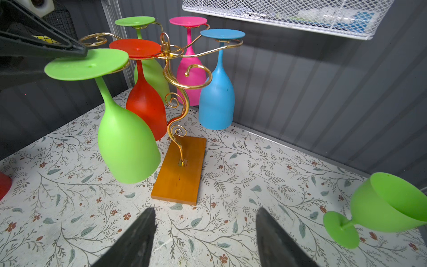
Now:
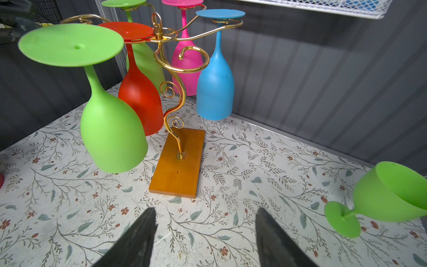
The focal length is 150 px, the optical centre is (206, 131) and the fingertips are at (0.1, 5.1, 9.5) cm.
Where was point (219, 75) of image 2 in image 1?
[221, 88]
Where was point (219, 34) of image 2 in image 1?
[221, 51]
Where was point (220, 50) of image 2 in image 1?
[222, 65]
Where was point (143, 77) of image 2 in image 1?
[150, 88]
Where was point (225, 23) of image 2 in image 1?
[226, 42]
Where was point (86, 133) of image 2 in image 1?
[101, 142]
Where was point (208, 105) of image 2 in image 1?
[210, 115]
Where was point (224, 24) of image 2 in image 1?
[225, 43]
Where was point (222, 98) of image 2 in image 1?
[223, 109]
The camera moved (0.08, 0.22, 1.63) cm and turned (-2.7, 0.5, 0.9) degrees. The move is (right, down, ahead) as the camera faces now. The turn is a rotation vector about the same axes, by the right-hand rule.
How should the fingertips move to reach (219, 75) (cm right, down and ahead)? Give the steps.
Same point in image 1: (221, 88)
Lens distortion: small
Without the rotation = (221, 88) rotated by (2.7, -0.5, -0.9) degrees = (219, 80)
Disparity in y = 80 - 75 = 5 px, too small to triangulate
Depth ≈ 26.1 cm
Right of the camera ≈ 2.3 cm
Down from the camera ≈ -9.0 cm
From the fingertips = (right, down, depth) - fingertips = (2.3, -9.0, 26.1) - (0.1, 5.1, 9.5) = (2.2, -14.1, 16.6) cm
Between the fingers? no
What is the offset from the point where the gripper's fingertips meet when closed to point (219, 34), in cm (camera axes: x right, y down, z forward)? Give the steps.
Same point in image 1: (221, 51)
Lens distortion: small
Without the rotation = (221, 51) rotated by (2.7, -0.5, -0.9) degrees = (219, 42)
Disparity in y = 42 - 34 = 8 px, too small to triangulate
Depth ≈ 23.8 cm
Right of the camera ≈ 2.0 cm
Down from the camera ≈ -14.4 cm
From the fingertips = (right, down, depth) - fingertips = (2.0, -14.4, 23.8) - (0.1, 5.1, 9.5) = (1.9, -19.5, 14.3) cm
Between the fingers? no
